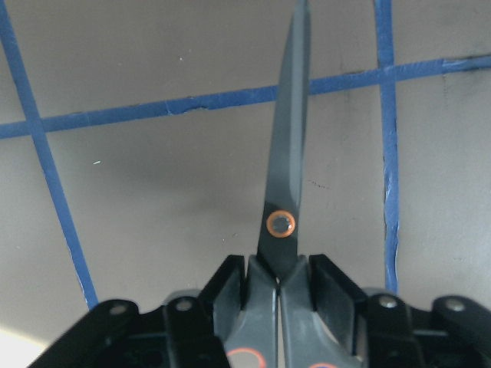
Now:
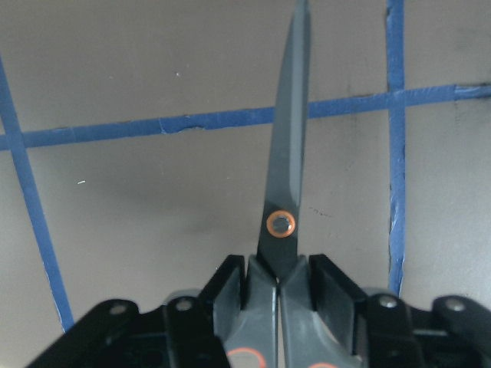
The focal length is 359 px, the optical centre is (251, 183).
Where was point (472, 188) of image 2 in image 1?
[462, 157]
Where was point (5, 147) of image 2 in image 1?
[26, 132]
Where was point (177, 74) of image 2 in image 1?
[180, 59]
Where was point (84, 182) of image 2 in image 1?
[99, 162]
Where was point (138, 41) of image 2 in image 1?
[143, 29]
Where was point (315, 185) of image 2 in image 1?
[313, 159]
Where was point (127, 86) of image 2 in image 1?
[135, 71]
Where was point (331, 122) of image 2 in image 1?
[326, 98]
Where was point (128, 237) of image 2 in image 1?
[141, 212]
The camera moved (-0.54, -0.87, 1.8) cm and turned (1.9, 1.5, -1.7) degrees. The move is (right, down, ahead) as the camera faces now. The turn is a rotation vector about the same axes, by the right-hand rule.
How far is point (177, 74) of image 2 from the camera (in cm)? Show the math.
In image 1: (180, 59)
Lens distortion: small
Without the rotation = (180, 59) rotated by (-1.9, -1.5, 1.7) degrees = (175, 69)
Shift in y = 69 − 74 = -5 px, too small to triangulate
Depth ≈ 21.6 cm
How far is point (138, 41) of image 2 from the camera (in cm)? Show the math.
In image 1: (143, 29)
Lens distortion: small
Without the rotation = (143, 29) rotated by (-1.9, -1.5, 1.7) degrees = (139, 38)
Shift in y = 38 − 41 = -3 px, too small to triangulate
Depth ≈ 21.0 cm
